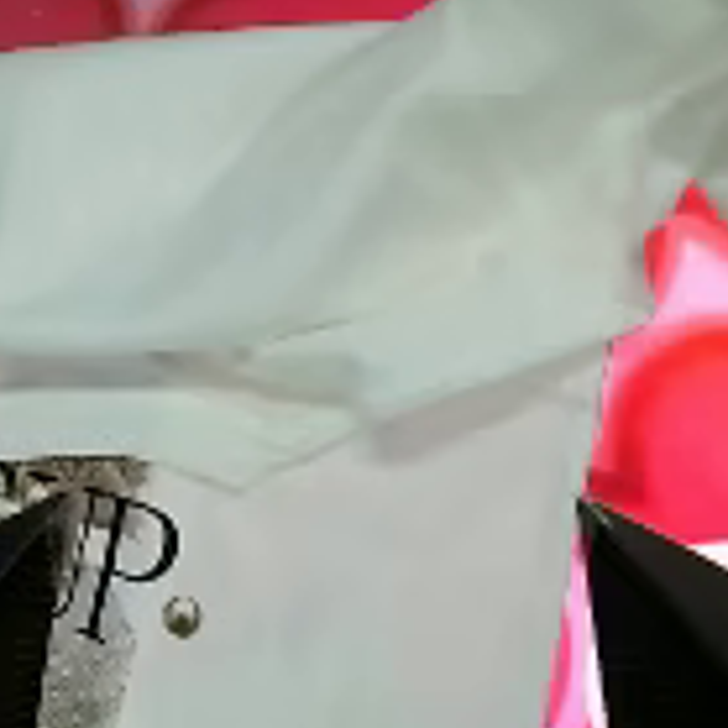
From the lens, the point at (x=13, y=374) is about 43.8 cm away.
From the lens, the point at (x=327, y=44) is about 41.8 cm away.
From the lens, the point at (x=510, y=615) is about 38.7 cm away.
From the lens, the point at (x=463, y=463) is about 39.7 cm away.
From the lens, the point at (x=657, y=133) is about 37.2 cm away.
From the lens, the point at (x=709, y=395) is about 37.1 cm away.
